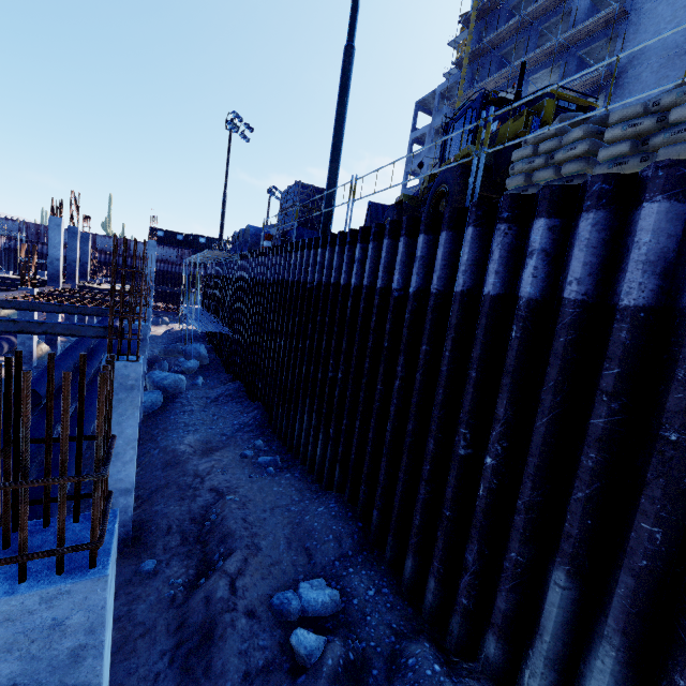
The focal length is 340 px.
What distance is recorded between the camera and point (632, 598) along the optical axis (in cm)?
293

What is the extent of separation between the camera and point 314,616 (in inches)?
193

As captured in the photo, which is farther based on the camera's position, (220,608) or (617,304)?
(220,608)

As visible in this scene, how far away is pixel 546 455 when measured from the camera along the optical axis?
367 centimetres

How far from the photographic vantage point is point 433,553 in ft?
16.2

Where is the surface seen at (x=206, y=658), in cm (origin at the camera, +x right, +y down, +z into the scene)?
(-175, 403, 438)

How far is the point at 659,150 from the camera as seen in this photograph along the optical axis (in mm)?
3699

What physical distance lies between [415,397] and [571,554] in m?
2.65

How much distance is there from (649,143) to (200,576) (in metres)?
8.75

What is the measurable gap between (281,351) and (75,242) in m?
23.5

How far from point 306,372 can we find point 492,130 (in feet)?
25.3

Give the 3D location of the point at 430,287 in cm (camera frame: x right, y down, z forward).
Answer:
(140, -89, 551)

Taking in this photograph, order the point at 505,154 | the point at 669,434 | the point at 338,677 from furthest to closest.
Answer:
the point at 505,154 > the point at 338,677 > the point at 669,434

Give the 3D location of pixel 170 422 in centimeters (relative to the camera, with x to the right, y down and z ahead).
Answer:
(-624, 290, 1244)

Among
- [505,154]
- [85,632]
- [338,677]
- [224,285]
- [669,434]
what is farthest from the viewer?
[224,285]

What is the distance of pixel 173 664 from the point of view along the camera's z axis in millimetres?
4500

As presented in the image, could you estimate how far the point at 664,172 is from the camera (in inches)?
115

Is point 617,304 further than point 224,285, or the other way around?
point 224,285

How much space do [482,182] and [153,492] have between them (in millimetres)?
10591

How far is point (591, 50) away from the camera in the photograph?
26953 millimetres

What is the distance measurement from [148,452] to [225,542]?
5598 mm

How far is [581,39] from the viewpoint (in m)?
26.1

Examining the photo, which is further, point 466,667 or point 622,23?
point 622,23
